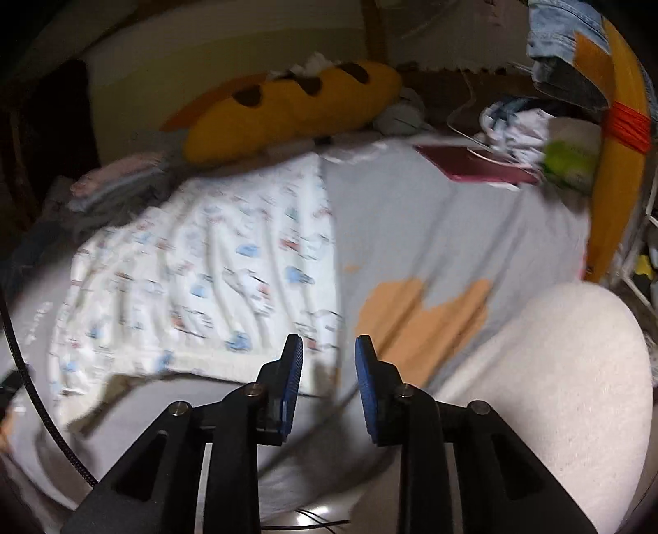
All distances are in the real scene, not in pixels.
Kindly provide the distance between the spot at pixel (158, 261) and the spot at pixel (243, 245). Approximately 112 mm.
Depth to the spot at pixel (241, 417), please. Approximately 62 mm.
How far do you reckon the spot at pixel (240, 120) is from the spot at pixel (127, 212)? Approximately 353 mm.
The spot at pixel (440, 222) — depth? Approximately 242 mm.
